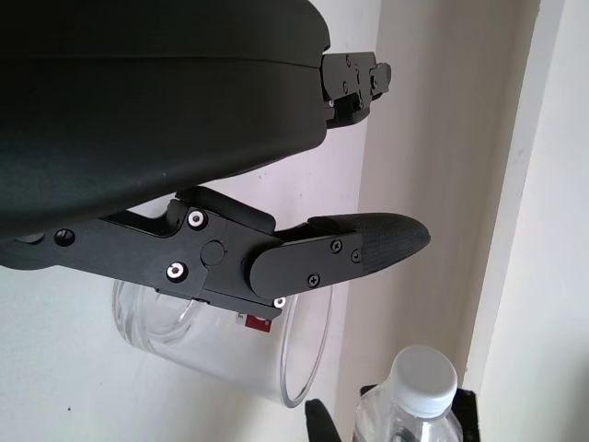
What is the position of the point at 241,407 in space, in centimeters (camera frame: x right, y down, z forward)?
(-4.2, 15.0, 28.7)

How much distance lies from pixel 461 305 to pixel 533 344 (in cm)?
11.0

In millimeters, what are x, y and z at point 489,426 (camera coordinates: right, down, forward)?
(287, 305, 525)

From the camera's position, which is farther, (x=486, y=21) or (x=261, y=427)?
(x=486, y=21)

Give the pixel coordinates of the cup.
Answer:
(230, 345)

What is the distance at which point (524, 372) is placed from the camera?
50.6 cm

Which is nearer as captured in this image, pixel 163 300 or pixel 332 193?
pixel 163 300

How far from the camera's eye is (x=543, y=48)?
0.372m

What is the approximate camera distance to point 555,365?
498mm

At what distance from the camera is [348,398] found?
0.591m

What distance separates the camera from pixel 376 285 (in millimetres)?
555

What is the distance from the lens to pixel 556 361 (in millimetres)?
497

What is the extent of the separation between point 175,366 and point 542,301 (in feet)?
1.616

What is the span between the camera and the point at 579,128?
1.474 feet

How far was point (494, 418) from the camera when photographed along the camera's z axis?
522 mm

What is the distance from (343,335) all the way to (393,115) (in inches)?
13.69

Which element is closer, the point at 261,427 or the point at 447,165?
the point at 261,427

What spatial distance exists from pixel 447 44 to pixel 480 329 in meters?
0.373
